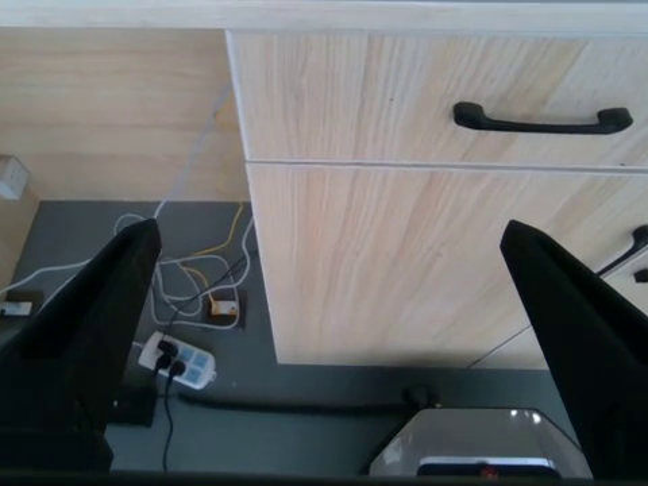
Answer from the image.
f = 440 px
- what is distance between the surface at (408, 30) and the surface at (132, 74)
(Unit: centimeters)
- 72.2 centimeters
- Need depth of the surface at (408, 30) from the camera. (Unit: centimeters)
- 27.4 centimeters
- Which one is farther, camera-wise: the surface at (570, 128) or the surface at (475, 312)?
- the surface at (475, 312)
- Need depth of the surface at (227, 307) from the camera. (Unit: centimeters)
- 106.4 centimeters
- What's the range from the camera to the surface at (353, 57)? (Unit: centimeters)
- 29.1 centimeters
